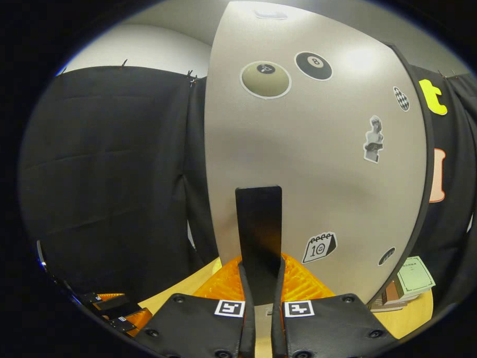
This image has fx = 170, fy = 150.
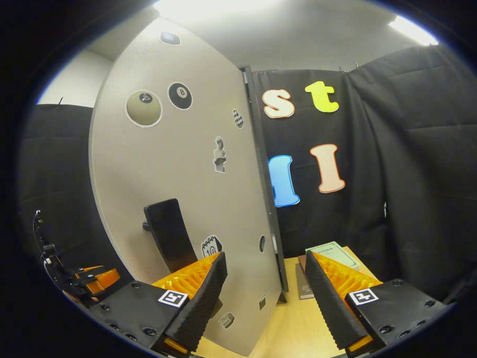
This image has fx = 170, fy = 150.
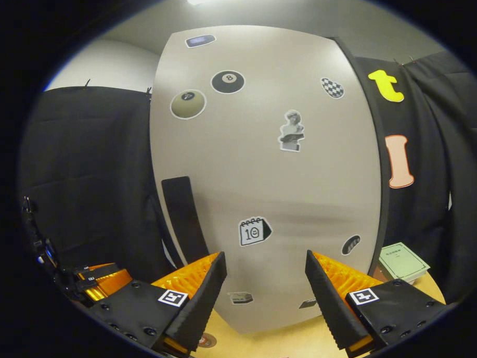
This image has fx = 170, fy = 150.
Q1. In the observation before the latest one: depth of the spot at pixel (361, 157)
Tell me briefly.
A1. The depth is 29.4 inches.

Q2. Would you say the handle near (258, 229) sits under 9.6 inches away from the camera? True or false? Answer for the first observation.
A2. true

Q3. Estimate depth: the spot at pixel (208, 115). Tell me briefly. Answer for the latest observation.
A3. 8.0 inches, roughly.

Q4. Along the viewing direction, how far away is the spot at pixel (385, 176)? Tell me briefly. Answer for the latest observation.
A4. Approximately 8.3 inches.

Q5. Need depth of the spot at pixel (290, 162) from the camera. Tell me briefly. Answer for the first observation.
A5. Depth: 4.9 inches.

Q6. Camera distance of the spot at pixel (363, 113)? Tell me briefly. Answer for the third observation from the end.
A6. 5.0 inches.

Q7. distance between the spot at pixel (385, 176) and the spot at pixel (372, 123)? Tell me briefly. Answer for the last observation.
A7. Close to 4.4 inches.

